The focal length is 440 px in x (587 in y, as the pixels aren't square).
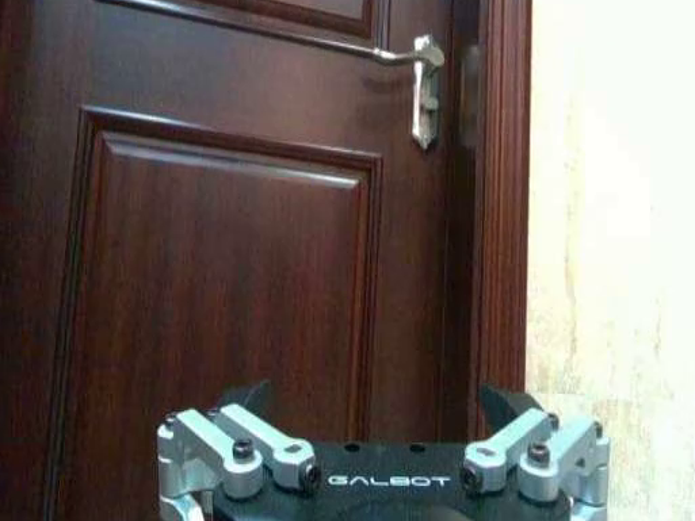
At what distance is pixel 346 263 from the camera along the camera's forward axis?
0.69 meters

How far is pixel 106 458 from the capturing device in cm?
61.8

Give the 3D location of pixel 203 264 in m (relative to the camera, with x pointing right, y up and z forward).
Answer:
(-0.212, -0.004, 0.657)

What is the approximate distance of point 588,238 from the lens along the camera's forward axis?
0.66 m

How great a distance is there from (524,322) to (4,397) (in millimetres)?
709

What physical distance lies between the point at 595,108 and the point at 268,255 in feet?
1.75

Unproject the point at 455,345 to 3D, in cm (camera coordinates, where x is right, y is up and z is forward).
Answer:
(16.4, -9.7, 66.8)

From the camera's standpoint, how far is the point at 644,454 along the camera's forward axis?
26.00 inches

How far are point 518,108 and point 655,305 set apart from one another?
1.044 ft

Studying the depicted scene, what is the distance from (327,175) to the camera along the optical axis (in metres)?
0.70

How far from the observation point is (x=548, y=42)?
2.202ft

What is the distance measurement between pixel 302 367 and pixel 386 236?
0.664 ft

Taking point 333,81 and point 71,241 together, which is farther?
point 333,81

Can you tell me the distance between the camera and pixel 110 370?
62.5 centimetres

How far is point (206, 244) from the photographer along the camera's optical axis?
25.97 inches

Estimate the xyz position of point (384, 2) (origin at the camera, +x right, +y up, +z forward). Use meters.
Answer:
(0.062, 0.327, 0.735)

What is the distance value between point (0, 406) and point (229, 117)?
0.43 meters

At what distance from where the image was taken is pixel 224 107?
2.210 ft

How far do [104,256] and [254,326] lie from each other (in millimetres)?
223
